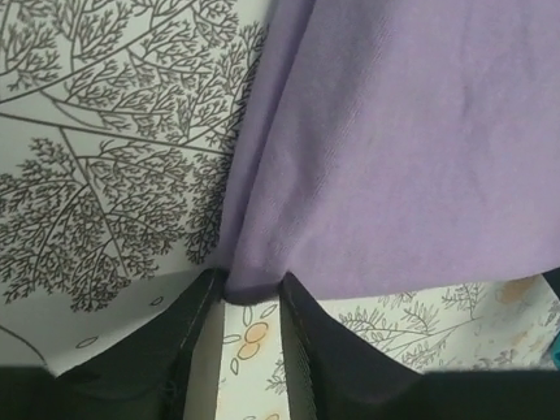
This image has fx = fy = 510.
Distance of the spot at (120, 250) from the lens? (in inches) ~4.9 in
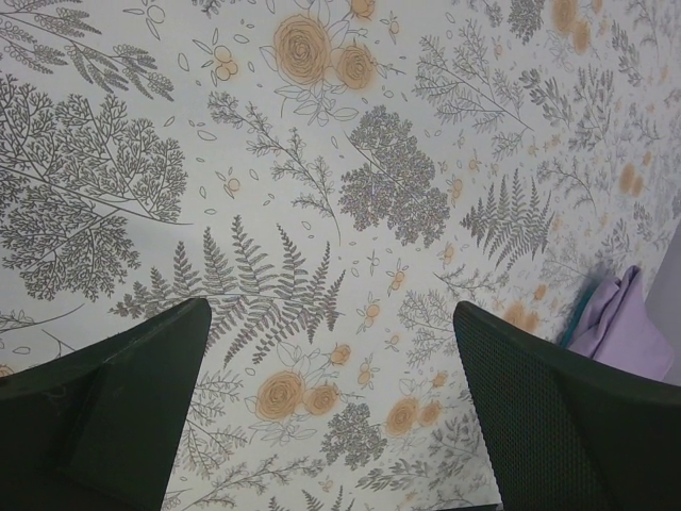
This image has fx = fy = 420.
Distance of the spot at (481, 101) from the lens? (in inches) ~13.9 in
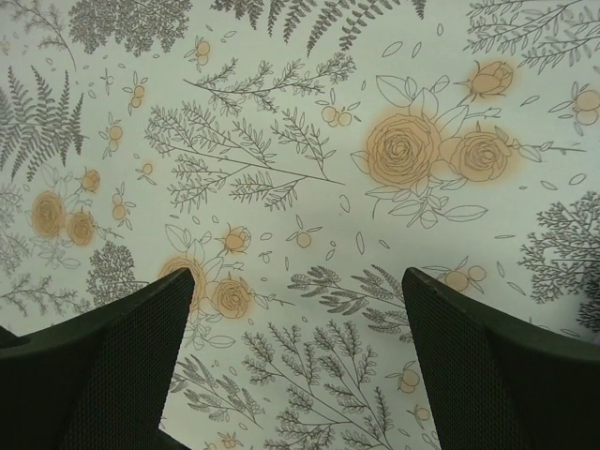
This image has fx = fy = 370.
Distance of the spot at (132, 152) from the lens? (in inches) ~10.8 in
